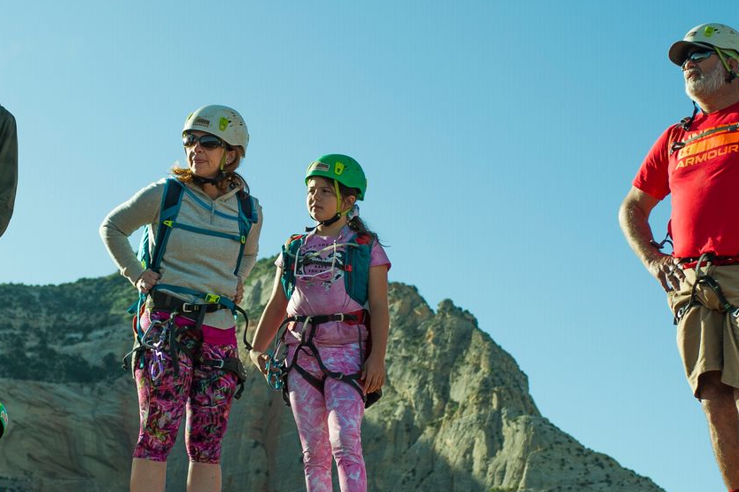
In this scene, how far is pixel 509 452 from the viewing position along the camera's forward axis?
29.7 meters

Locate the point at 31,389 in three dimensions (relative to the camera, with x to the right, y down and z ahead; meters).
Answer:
(-9.61, 4.10, 36.10)

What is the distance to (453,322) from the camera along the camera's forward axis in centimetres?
3434

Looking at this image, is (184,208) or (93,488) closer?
(184,208)

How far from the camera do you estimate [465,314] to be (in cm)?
3449

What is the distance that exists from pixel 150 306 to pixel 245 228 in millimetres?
596

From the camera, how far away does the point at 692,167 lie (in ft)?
19.1

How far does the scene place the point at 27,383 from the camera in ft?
119

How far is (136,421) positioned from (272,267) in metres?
7.09

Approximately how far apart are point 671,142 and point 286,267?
1878 mm

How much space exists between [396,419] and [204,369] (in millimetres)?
27930

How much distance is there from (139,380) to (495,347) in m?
28.0

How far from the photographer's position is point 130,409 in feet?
119

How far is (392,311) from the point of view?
36247 millimetres

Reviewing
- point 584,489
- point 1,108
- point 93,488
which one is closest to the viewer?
point 1,108

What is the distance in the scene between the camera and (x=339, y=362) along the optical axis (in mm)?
6012

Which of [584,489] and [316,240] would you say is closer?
[316,240]

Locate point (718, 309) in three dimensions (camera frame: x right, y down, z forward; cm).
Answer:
(143, 26, 552)

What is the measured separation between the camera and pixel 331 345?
6058 millimetres

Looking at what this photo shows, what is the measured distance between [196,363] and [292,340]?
0.65m

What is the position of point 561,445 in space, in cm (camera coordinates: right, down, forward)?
(422, 443, 2941)

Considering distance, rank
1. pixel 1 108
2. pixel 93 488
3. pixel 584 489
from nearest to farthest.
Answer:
pixel 1 108, pixel 584 489, pixel 93 488
